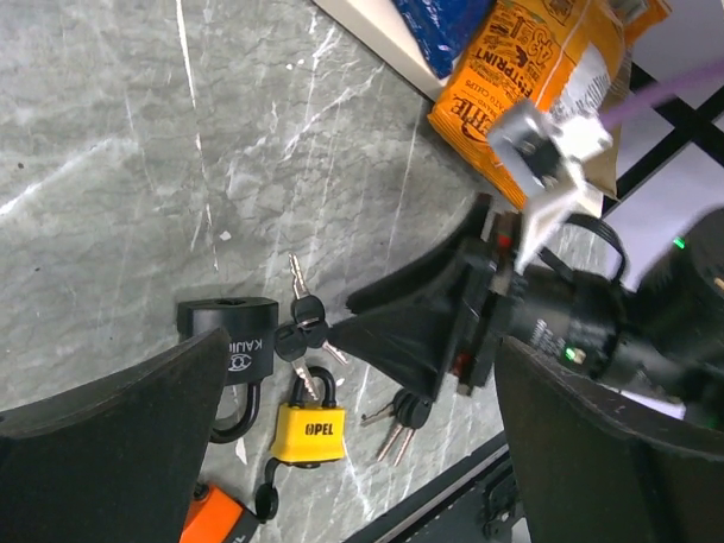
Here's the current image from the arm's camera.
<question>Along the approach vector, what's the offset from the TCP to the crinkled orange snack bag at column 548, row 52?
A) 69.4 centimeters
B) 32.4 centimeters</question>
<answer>B)</answer>
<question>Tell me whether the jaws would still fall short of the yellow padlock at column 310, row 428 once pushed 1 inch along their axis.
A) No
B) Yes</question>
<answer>B)</answer>
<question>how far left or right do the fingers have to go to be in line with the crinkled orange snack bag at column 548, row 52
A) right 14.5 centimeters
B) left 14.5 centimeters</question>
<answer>A)</answer>
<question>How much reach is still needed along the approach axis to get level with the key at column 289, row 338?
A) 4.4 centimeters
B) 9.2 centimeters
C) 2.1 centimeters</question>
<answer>B)</answer>
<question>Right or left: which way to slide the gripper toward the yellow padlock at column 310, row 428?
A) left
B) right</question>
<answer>A)</answer>
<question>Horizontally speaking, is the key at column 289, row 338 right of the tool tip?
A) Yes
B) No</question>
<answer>B)</answer>
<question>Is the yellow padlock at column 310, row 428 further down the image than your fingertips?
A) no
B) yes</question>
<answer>B)</answer>
